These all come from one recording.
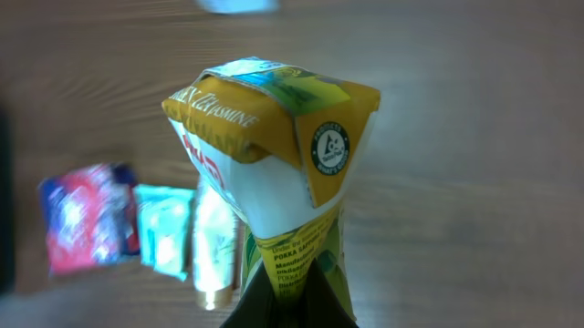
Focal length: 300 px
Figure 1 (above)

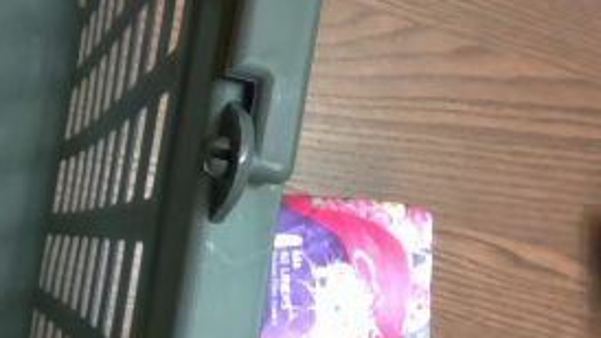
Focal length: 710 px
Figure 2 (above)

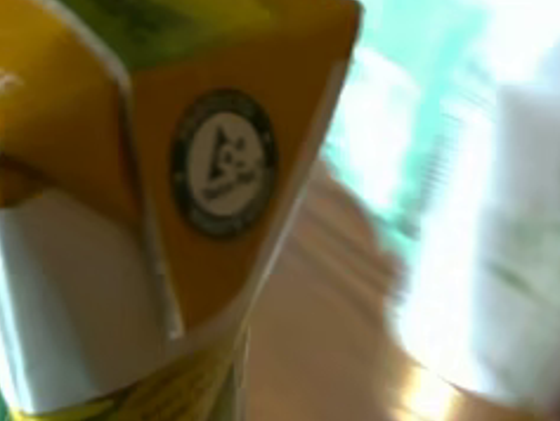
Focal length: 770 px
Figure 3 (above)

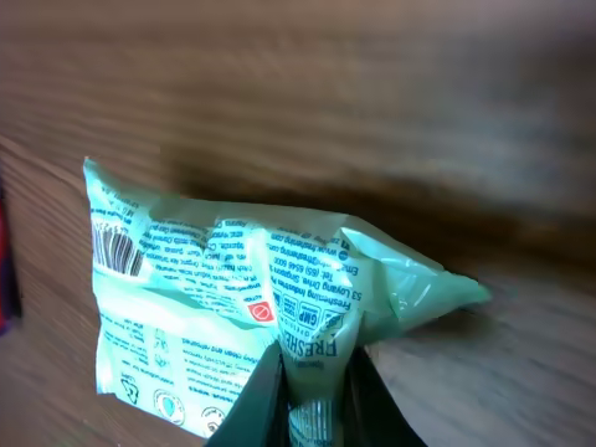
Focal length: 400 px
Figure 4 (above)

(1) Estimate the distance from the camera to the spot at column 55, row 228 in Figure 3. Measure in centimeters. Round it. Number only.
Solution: 5
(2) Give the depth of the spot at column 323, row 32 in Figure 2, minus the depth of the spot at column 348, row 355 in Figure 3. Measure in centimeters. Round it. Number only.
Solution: 12
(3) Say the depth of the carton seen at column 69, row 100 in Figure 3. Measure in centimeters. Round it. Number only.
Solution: 5
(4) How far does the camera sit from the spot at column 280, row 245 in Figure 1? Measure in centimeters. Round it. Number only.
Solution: 7
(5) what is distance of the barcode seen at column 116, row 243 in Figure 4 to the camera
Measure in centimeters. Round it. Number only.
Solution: 12
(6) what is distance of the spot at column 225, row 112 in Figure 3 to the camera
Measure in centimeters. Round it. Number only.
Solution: 6
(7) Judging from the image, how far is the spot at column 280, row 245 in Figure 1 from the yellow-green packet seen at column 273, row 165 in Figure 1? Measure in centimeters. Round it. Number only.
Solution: 2
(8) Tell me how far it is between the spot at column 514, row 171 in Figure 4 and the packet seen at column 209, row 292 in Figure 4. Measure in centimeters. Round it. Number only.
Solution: 8
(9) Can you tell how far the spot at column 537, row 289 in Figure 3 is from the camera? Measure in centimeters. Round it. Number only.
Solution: 21
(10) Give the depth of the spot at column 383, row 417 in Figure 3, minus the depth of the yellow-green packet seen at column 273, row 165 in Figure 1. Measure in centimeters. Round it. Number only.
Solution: 26
